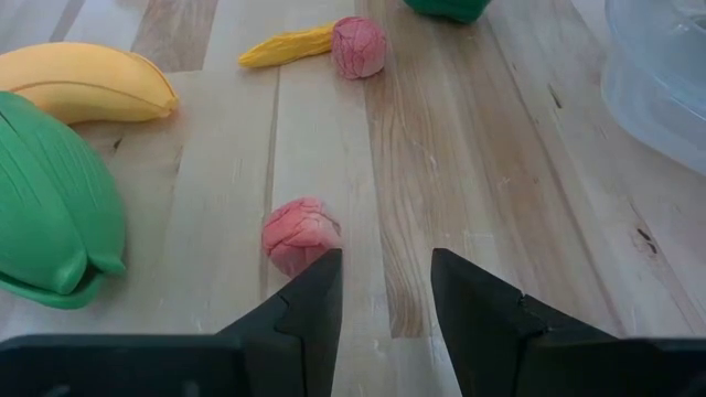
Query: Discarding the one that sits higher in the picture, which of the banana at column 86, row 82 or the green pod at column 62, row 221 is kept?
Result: the green pod
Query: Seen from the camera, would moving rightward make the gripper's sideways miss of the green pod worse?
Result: yes
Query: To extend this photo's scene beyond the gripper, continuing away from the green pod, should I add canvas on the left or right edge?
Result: right
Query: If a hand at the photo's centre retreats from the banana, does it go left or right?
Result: right
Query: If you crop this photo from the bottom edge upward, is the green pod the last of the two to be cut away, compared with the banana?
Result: no
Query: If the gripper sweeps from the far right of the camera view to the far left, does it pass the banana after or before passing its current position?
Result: after
